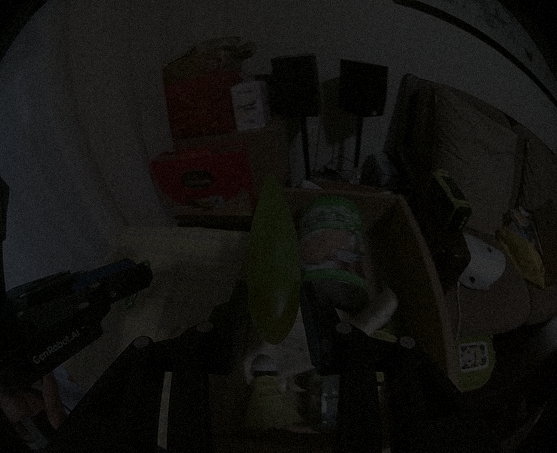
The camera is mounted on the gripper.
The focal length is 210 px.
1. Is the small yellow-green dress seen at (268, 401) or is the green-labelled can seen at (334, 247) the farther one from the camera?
green-labelled can
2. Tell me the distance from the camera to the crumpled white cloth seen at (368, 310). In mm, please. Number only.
202
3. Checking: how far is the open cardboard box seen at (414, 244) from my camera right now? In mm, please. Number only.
239
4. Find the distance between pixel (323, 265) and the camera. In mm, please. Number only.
209
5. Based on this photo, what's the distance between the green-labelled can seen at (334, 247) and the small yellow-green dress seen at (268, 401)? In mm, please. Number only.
170
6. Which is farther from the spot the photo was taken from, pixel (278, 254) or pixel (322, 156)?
pixel (322, 156)
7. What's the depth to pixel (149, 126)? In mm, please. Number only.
501
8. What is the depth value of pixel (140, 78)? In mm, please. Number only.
405
